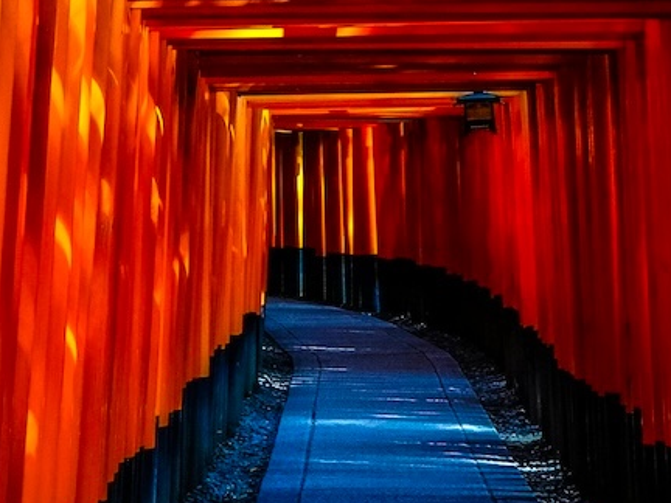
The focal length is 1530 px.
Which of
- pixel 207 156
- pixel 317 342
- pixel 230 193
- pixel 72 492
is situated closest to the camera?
pixel 72 492

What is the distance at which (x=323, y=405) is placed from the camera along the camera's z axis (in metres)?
15.7

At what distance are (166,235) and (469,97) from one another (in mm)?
3085

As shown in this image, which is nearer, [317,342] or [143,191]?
[143,191]

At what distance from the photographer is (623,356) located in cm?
970

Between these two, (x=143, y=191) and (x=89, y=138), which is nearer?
(x=89, y=138)

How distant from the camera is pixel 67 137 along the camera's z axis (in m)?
5.92

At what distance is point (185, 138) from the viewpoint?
10.5 m

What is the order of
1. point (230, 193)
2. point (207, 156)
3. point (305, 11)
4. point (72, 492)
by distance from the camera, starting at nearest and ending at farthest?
point (72, 492) < point (305, 11) < point (207, 156) < point (230, 193)

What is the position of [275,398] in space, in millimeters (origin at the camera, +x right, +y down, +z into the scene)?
(-662, 1636, 17126)

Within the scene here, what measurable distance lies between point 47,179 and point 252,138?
11.9m

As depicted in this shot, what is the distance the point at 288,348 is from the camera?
21.2m

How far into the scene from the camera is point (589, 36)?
883 cm

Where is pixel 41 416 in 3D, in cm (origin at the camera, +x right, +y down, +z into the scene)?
(-110, 62, 583)

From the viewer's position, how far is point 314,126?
69.9 feet

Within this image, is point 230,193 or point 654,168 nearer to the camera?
point 654,168

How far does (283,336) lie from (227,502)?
11059 millimetres

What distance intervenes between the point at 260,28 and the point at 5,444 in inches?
160

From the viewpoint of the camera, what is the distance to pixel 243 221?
54.2 feet

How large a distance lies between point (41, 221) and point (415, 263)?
61.3ft

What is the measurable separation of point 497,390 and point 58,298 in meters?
11.6

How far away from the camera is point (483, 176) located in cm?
1849

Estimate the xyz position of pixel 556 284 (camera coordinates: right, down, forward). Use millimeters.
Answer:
(1819, 274, 12481)
